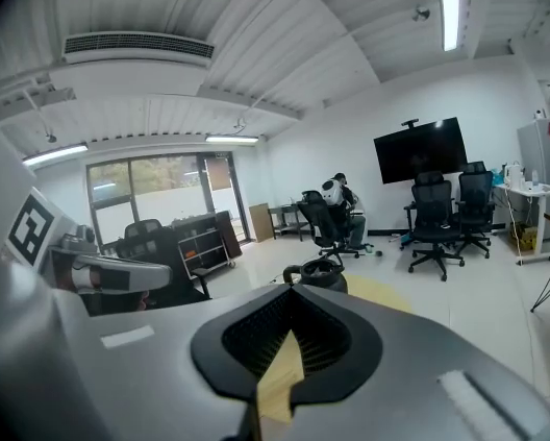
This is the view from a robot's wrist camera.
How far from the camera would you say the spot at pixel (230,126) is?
3.32 m
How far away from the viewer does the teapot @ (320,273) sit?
0.36 m
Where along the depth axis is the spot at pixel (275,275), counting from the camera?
2.29 m
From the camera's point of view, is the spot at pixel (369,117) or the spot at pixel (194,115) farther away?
the spot at pixel (194,115)
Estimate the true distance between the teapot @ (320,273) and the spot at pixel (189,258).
2.72 m
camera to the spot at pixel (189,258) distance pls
2.53 m
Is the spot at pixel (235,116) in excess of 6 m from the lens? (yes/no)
no
